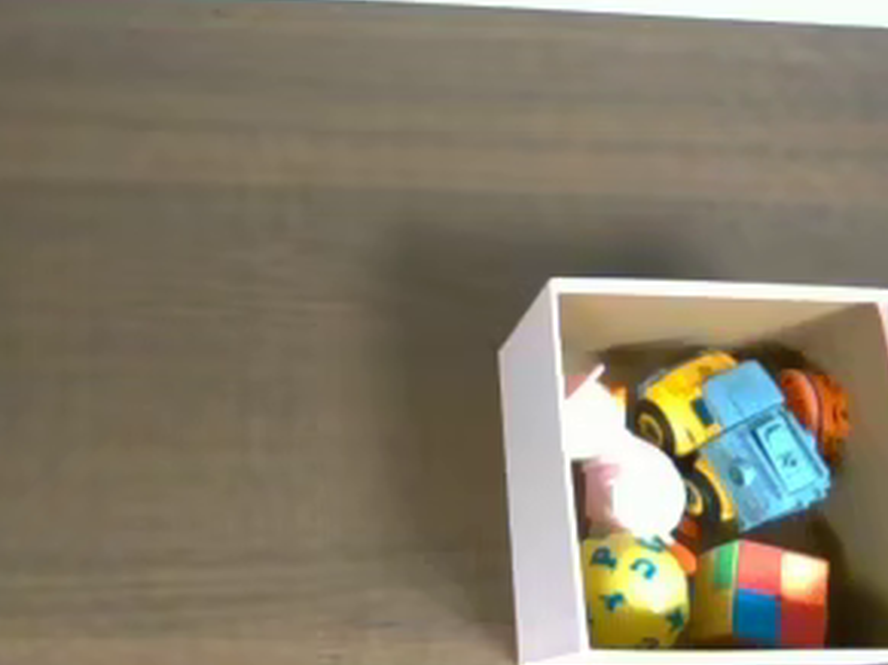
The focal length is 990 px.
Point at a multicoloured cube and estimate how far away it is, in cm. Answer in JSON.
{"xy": [761, 584], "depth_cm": 50.8}
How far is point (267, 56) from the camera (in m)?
0.66
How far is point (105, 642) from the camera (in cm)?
52.5
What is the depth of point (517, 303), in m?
0.61
